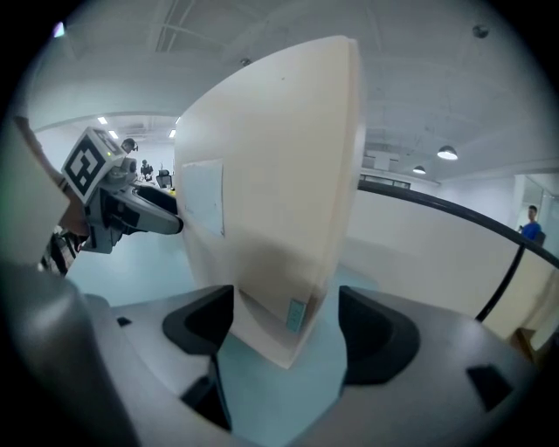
Need depth of point (168, 217) from the camera. (Unit: centimeters) Round it. Spell it out. Fourteen centimetres.
Which is at a greater distance from the camera, point (335, 319) or point (175, 220)? Point (335, 319).
Find out if point (323, 327) is farther than 48 centimetres from the camera No.
